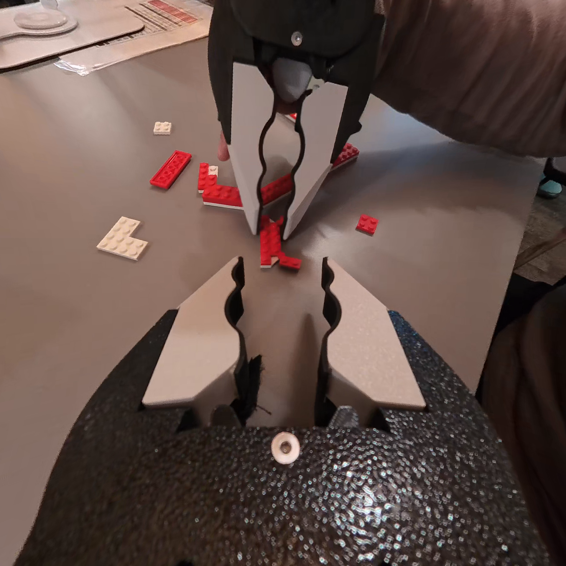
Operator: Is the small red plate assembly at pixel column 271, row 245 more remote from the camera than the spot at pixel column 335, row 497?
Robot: yes
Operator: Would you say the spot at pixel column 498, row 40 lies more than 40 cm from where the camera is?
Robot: no
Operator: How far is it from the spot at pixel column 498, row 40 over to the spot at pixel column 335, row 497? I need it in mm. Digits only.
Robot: 301
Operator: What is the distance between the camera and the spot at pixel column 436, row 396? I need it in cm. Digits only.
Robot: 6.4
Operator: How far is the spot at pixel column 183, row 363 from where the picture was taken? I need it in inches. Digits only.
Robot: 2.8
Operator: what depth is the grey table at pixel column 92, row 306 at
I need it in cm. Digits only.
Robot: 15.8
